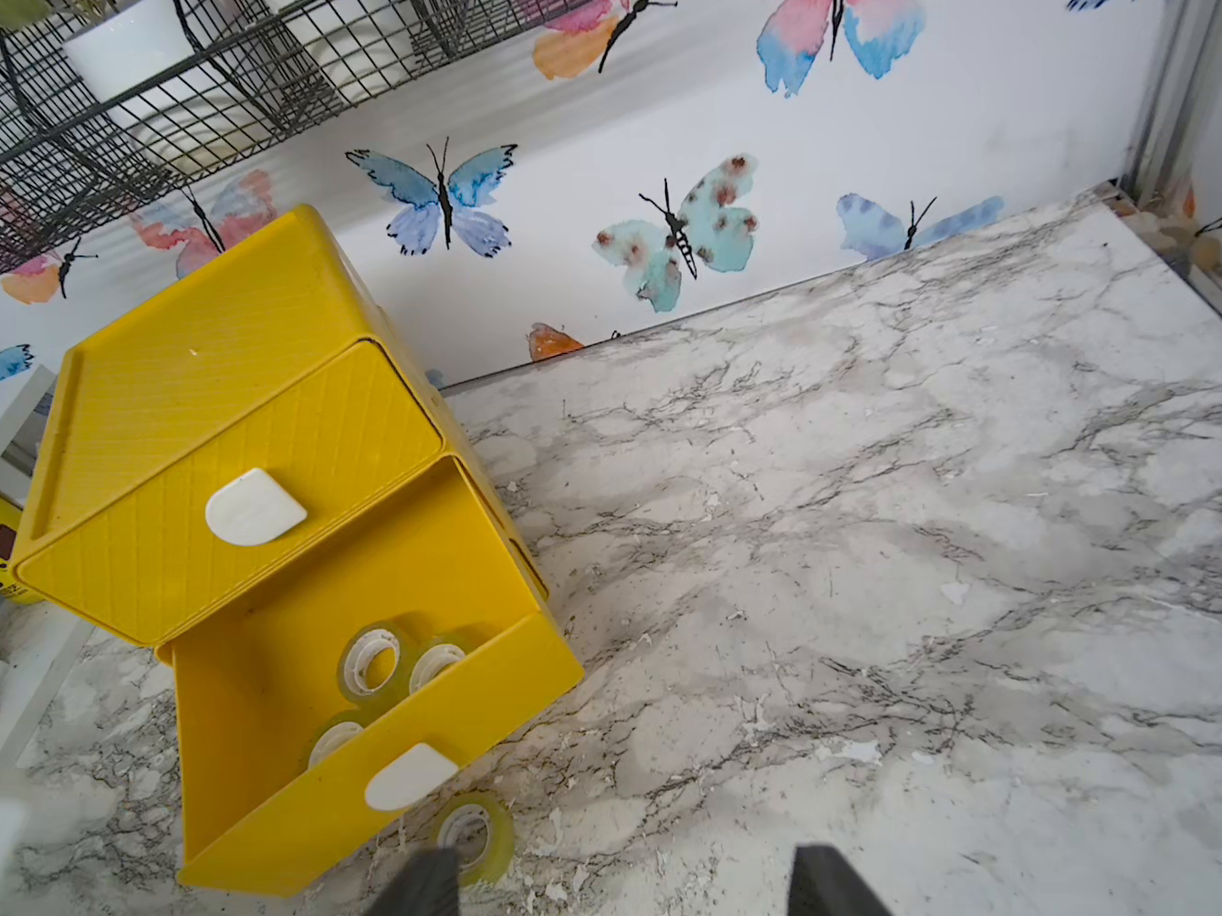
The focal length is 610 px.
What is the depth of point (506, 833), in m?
0.354
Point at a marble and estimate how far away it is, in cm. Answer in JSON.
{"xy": [999, 605], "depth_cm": 34.6}
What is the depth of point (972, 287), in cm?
48.3
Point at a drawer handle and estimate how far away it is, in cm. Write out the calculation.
Pixel: (422, 768)
Edge pixels: (370, 807), (441, 754)
Apparent size = √((441 − 370)² + (807 − 754)²) = 89 px
Physical size ≈ 4.0 cm
Depth = focal length × physical size ÷ apparent size = 610 × 4.0 ÷ 89 = 27.4 cm
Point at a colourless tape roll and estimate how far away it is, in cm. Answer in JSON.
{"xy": [470, 822], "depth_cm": 37.4}
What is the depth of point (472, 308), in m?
0.609
